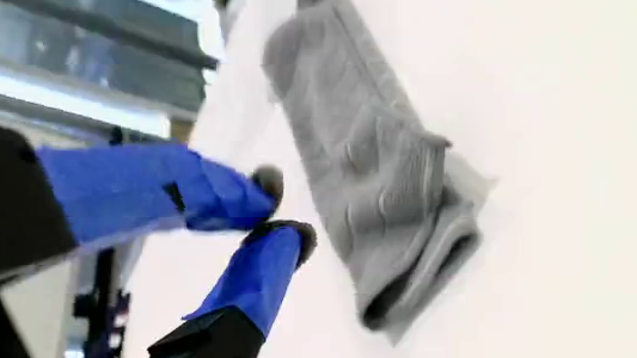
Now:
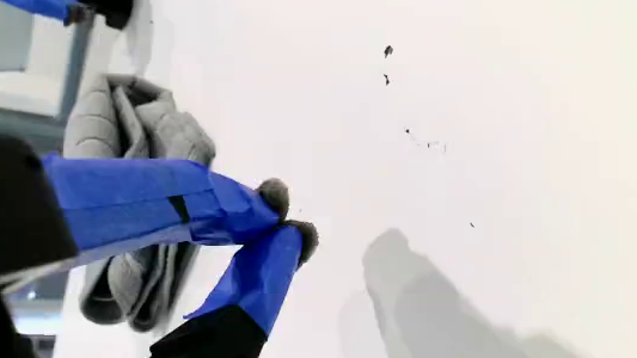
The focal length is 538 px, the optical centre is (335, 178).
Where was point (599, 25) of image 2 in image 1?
out of view
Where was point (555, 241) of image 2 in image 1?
out of view
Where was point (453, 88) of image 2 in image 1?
out of view
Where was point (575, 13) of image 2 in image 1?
out of view
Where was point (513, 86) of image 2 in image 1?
out of view
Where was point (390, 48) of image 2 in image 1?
out of view
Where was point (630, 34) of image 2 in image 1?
out of view
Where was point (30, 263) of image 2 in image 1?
on the gripper
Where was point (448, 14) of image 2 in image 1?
out of view
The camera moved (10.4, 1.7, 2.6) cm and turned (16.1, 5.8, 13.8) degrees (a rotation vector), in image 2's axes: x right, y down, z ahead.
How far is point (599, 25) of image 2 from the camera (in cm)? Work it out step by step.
Same point in image 1: out of view, so can't triangulate
Estimated depth ≈ 10.5 cm
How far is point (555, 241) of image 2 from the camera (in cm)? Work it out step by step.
Same point in image 1: out of view, so can't triangulate
Estimated depth ≈ 10.7 cm
